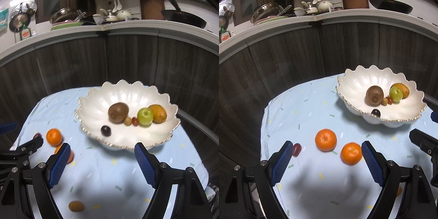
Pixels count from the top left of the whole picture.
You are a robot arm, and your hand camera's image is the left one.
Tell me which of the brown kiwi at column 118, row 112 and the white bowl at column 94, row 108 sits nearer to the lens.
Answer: the brown kiwi
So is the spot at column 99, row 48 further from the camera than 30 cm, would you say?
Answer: Yep
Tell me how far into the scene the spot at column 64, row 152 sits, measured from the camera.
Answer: Around 9.0 cm.
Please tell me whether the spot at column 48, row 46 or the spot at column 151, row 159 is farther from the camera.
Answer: The farther one is the spot at column 48, row 46.
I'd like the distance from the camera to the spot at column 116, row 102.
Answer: I'd estimate 38.3 cm.
